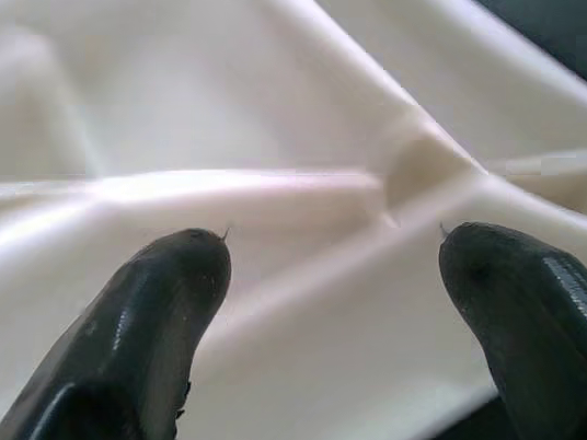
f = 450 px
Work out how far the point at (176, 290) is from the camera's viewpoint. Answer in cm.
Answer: 7.3 centimetres.
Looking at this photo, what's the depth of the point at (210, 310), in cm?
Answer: 9.4 centimetres.
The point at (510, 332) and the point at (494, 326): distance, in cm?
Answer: 0.6 centimetres.
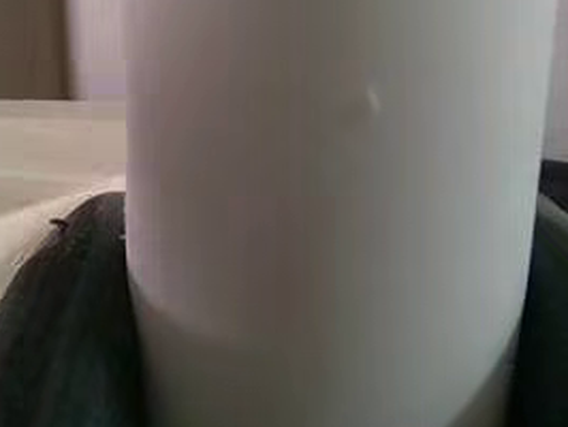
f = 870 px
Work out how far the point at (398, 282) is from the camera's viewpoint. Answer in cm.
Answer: 6.3 centimetres.
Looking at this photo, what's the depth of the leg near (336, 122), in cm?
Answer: 6.0 centimetres.
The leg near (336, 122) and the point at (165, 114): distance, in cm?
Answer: 1.4 centimetres.
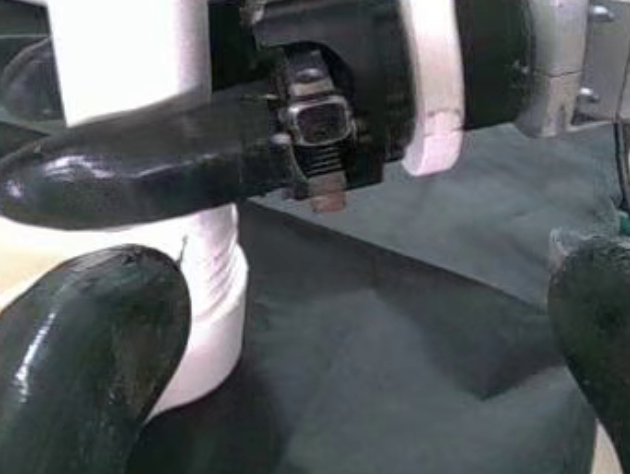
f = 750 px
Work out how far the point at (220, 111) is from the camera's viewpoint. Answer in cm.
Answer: 17.3 centimetres.
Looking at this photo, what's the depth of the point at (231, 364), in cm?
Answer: 27.1 centimetres.
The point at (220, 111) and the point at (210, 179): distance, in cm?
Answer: 1.6 centimetres.
